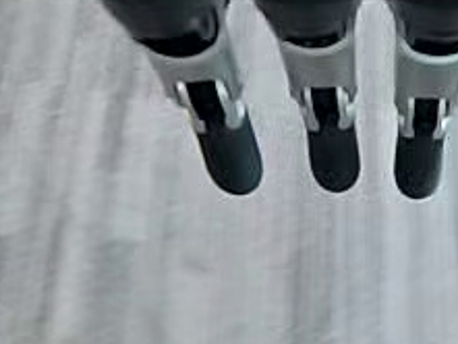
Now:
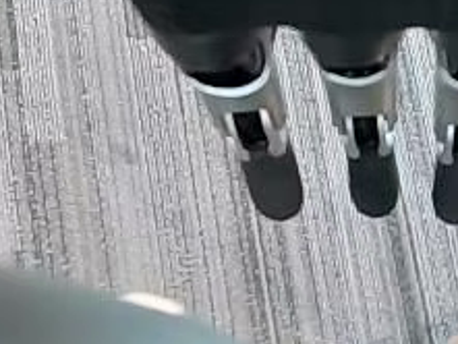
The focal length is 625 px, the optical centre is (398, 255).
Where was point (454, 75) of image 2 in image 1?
on the gripper
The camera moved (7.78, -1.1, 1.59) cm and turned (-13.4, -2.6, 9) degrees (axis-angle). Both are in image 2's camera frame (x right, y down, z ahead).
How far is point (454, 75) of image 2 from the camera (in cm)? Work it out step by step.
Match in image 1: it moves with the camera, so can't triangulate
Estimated depth ~ 14.0 cm
